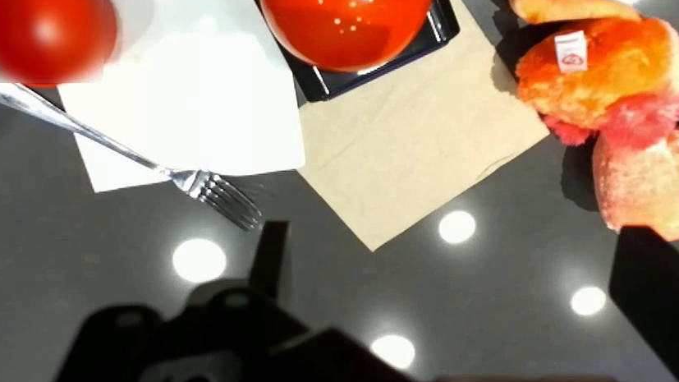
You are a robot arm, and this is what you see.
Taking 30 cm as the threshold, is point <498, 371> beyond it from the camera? Yes
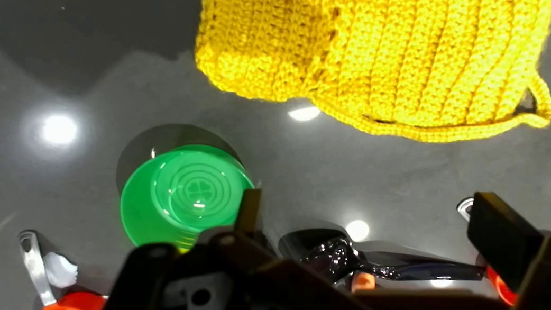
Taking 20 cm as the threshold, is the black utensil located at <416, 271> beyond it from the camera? Yes
